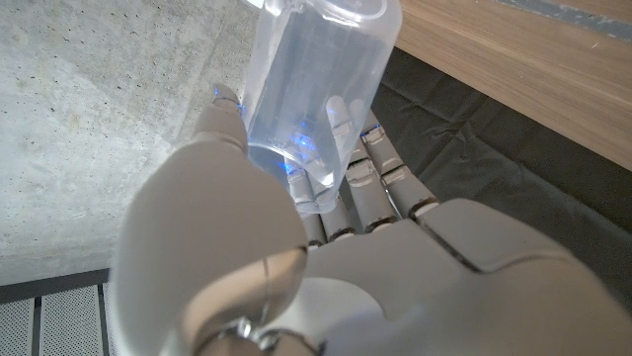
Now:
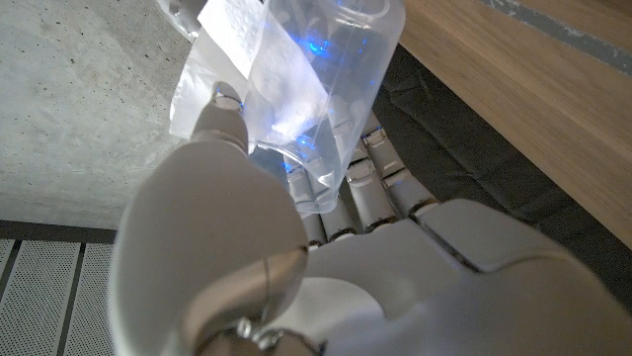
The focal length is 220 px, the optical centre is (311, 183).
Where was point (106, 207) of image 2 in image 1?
[112, 244]
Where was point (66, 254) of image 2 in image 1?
[87, 298]
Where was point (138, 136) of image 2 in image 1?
[128, 166]
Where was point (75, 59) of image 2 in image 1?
[54, 107]
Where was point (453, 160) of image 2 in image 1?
[402, 96]
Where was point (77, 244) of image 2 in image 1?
[94, 287]
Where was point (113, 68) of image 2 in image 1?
[90, 107]
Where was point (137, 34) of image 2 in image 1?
[106, 69]
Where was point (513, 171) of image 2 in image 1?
[445, 89]
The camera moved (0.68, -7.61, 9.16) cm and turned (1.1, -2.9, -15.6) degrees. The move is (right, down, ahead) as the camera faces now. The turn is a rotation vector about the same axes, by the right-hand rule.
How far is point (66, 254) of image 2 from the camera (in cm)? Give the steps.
Same point in image 1: (87, 298)
Lens distortion: small, but non-square pixels can throw off triangulation
Depth ≈ 103.0 cm
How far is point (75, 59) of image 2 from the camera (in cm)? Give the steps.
Same point in image 1: (54, 107)
Lens distortion: small, but non-square pixels can throw off triangulation
Depth ≈ 64.8 cm
